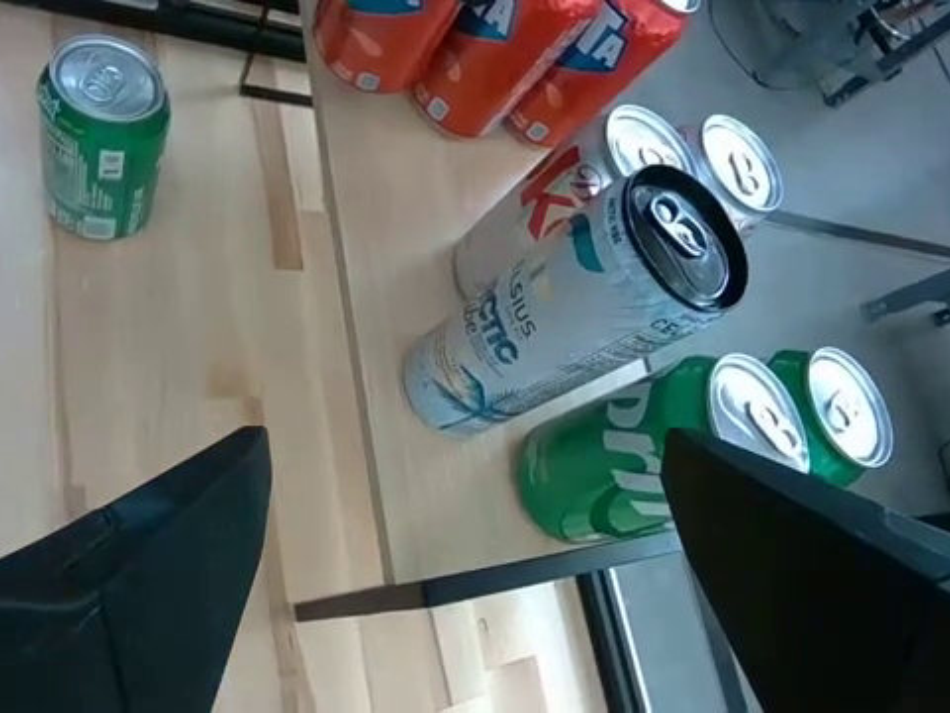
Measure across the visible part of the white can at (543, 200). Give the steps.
Real size ≈ 12.4 cm
Edges: (456, 249), (674, 129)
Size in pixels = √((674 - 456)² + (249 - 129)²) = 249 px
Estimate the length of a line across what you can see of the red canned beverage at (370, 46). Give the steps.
Real size ≈ 6.4 cm
Edges: (317, 46), (434, 46)
Size in pixels = 434 - 317 = 117 px
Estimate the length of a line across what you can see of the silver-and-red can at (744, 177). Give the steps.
Real size ≈ 5.3 cm
Edges: (703, 123), (770, 211)
Size in pixels = √((770 - 703)² + (211 - 123)²) = 111 px
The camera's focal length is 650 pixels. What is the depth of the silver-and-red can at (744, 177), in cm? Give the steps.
Depth = focal length × real size / size in pixels = 650 × 5.3 / 111 = 31.0 cm
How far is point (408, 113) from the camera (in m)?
0.388
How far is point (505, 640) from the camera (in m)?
0.454
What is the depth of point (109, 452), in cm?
38.1
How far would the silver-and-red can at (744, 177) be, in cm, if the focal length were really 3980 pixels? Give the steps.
Depth = focal length × real size / size in pixels = 3980 × 5.3 / 111 = 190.0 cm
